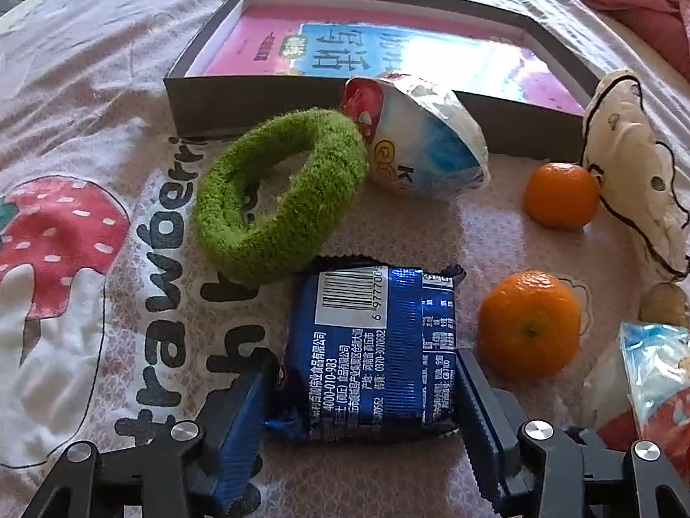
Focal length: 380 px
the blue snack packet measured width: 5.1 centimeters.
the blue snack packet depth (from camera): 10.6 centimeters.
